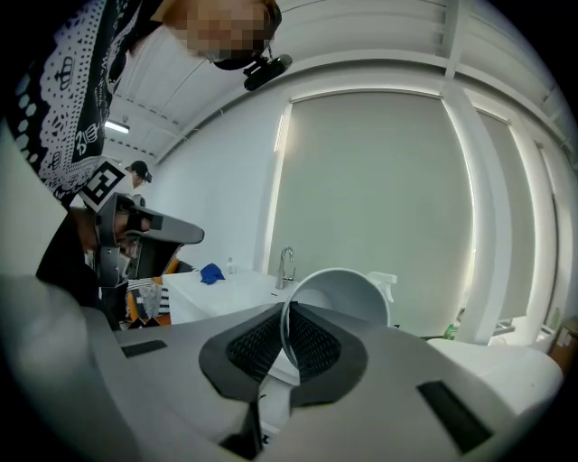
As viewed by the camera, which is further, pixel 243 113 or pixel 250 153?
pixel 243 113

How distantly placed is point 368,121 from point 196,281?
1.687m

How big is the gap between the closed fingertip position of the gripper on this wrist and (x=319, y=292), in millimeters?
42

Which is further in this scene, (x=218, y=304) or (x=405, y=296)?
(x=405, y=296)

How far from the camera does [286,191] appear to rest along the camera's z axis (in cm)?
107.5

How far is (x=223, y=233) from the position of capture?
1099mm

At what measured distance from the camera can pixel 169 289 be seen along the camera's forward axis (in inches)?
20.97

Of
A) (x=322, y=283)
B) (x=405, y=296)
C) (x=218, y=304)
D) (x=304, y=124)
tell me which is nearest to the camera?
(x=322, y=283)

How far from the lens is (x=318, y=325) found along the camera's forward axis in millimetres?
70

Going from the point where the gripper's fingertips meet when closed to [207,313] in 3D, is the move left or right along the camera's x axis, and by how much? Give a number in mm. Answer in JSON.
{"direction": "left", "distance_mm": 276}

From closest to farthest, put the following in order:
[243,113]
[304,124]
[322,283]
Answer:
1. [322,283]
2. [304,124]
3. [243,113]

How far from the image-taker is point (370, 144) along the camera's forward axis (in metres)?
0.815

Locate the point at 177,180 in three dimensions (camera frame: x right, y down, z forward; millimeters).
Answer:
(-1862, -917, 1774)

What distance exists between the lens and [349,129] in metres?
0.883

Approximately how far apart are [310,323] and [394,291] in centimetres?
94.9

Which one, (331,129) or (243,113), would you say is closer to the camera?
(331,129)

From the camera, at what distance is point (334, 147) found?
3.056ft

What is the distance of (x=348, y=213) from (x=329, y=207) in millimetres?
139

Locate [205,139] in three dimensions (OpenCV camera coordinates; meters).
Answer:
(-1.231, -1.415, 1.539)

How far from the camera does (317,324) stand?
0.232 feet

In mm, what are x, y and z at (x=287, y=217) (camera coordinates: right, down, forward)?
(-16, -141, 1048)

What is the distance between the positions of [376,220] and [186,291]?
3.710 feet

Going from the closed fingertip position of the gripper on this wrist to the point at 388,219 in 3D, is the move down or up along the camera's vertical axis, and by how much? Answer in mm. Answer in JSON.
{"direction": "up", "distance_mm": 158}

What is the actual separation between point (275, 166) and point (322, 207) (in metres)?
0.540

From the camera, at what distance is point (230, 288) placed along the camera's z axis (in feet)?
2.276

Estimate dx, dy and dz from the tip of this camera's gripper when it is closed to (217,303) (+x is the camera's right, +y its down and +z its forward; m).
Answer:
(-0.301, 0.235, 0.393)

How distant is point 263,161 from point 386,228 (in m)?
1.035
